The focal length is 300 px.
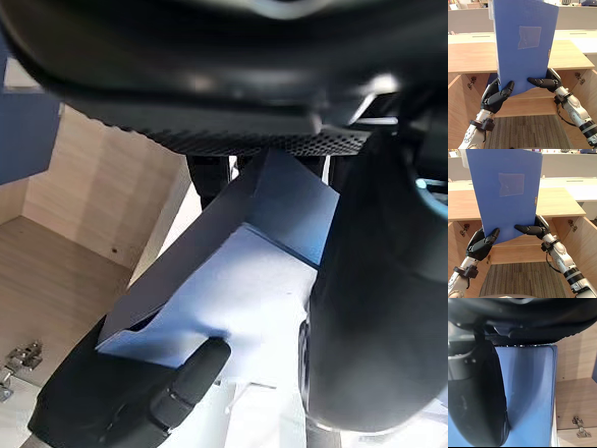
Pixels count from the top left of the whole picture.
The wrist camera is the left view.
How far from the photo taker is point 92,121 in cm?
65.0

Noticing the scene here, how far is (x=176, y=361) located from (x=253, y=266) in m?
0.120

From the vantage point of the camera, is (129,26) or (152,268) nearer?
(129,26)

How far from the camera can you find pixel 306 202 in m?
0.090

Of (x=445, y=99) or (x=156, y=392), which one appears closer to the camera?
(x=445, y=99)

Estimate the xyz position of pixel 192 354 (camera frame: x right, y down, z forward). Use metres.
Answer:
(-0.016, 0.070, 0.162)

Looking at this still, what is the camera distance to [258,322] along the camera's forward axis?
0.134 meters

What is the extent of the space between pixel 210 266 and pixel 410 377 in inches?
2.53

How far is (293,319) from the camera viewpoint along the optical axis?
0.119 metres

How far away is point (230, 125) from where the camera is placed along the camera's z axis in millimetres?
63

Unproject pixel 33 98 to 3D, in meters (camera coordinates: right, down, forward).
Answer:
(-0.306, -0.204, 0.570)

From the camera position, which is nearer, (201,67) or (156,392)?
(201,67)

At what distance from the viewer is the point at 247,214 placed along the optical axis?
7.9 cm

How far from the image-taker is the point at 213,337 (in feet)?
0.504

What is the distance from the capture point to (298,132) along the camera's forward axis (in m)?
0.061

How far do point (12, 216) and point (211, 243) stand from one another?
0.772 m

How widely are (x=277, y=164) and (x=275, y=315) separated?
0.211 feet
